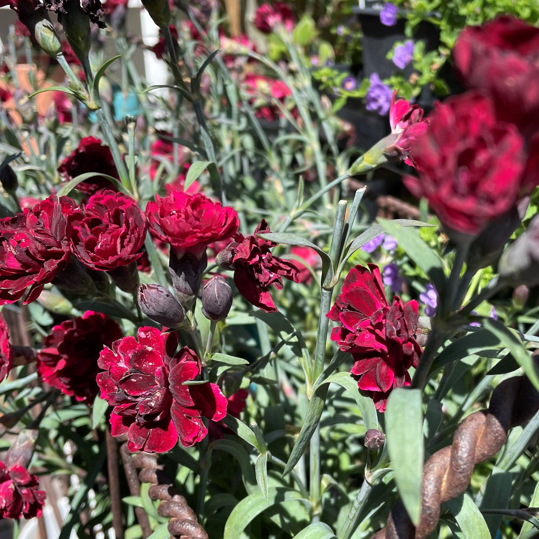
Measured from the camera, the farther of the flower stem at (209,339) and the green leaf at (406,446) is the flower stem.
The 3D distance between the green stem at (113,149) and the dark red carnation flower at (468,164) comes to 17.8 cm.
As the crow flies, the flower stem at (209,339) to the green leaf at (406,446) is 11.1 cm.
From the viewpoint of this photo, the green stem at (113,149) is 34.0 cm away.
The depth of the dark red carnation flower at (468,164) is 21.6 cm.
The distance from the spot at (21,268) to the spot at (8,291) is 1.0 cm.
